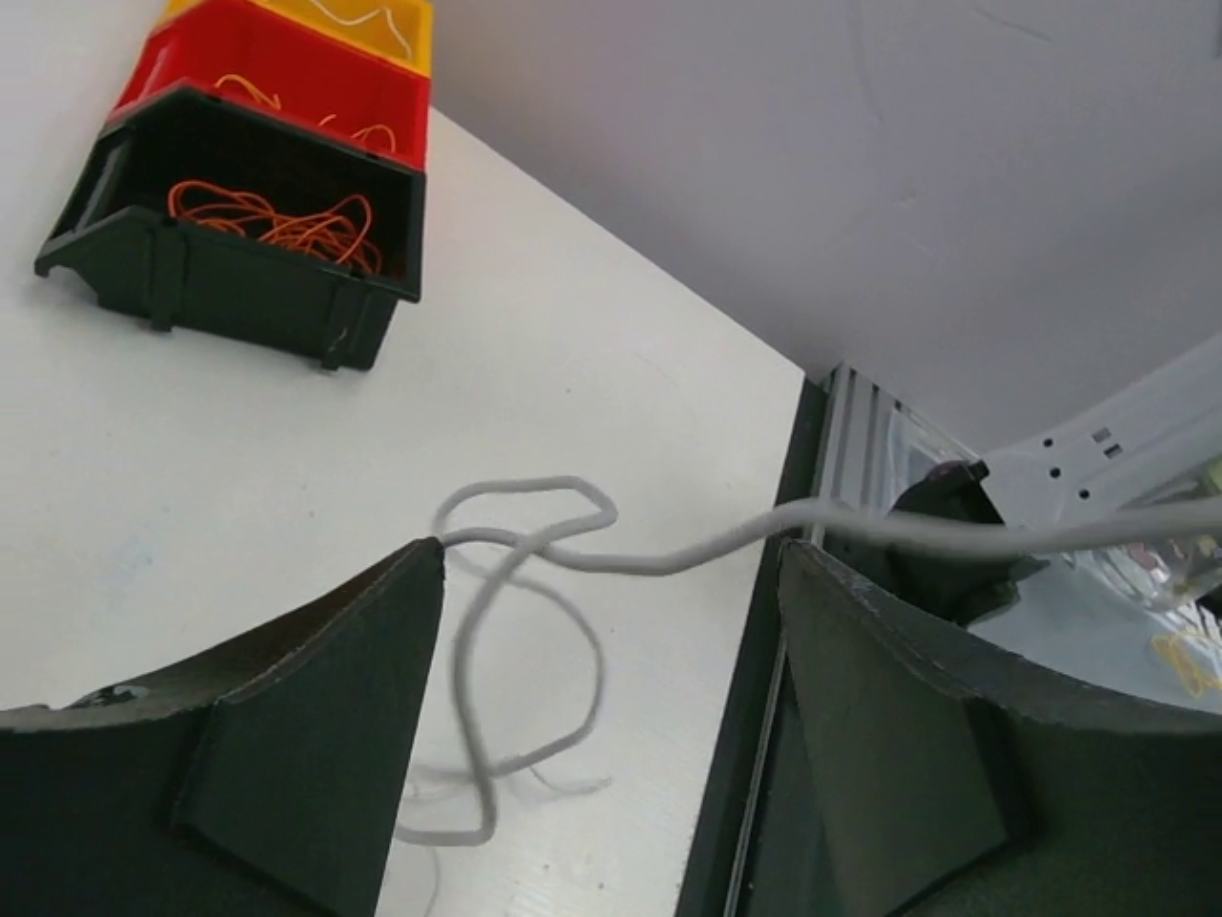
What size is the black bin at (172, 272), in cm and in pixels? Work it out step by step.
Actual size ~ 19.5 cm
Edges: (82, 174), (418, 298)
Apparent size = sqrt((418 - 82)**2 + (298 - 174)**2) = 358 px
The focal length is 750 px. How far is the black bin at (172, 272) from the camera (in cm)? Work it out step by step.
Depth = focal length * actual size / apparent size = 750 * 19.5 / 358 = 40.9 cm
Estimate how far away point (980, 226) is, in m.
0.645
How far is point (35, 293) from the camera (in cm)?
38.3
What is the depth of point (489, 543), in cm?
43.5
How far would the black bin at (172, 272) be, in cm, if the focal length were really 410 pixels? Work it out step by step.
Depth = focal length * actual size / apparent size = 410 * 19.5 / 358 = 22.3 cm
